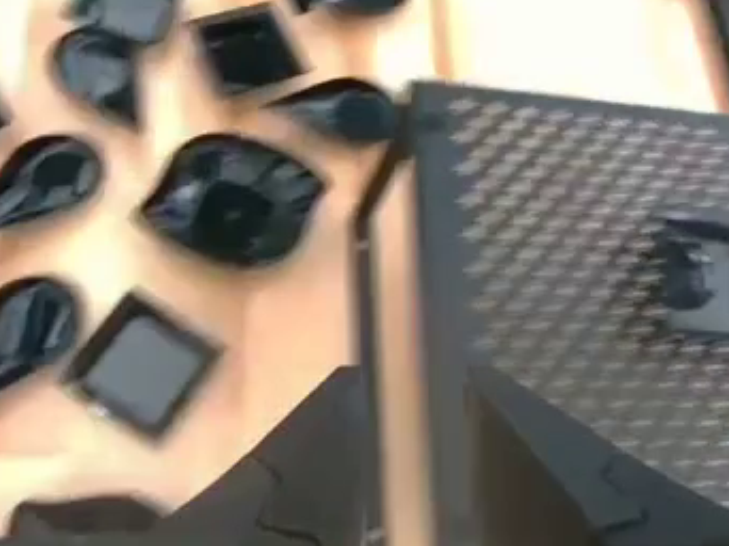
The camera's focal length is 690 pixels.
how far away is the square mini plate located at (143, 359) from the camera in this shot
Roughly 14.6 inches from the viewpoint.
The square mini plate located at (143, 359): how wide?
Maybe 2.4 inches.
